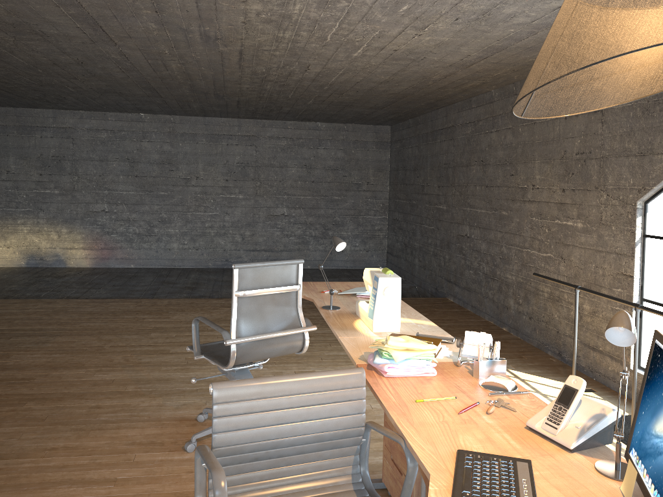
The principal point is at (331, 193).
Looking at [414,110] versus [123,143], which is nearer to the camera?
[414,110]

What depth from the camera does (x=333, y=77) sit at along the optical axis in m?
5.78

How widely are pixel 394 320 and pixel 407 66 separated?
300 centimetres

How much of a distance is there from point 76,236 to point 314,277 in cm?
402

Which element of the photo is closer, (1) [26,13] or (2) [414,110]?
(1) [26,13]

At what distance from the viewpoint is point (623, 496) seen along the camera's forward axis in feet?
4.34

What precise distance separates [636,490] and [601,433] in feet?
0.76

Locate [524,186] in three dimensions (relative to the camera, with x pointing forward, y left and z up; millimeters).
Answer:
(5509, -1863, 61)

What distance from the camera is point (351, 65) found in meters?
5.19

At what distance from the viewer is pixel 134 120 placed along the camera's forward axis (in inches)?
378

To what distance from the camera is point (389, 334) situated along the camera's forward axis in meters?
2.69

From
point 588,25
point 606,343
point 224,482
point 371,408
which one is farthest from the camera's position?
point 606,343

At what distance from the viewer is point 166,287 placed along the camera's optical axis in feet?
26.3

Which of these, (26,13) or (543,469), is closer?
(543,469)

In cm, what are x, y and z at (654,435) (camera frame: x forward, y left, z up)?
(118, -67, -50)

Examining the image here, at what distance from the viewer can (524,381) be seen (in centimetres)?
428

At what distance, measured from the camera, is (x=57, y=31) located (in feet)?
14.0

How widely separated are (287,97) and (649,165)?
14.6 ft

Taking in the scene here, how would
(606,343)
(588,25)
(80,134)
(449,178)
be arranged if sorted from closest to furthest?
(588,25) < (606,343) < (449,178) < (80,134)

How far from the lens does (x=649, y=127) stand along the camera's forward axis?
387 cm

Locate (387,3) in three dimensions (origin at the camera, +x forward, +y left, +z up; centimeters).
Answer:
(339, -33, 112)

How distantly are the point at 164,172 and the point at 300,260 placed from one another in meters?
7.08

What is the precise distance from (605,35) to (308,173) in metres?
9.15
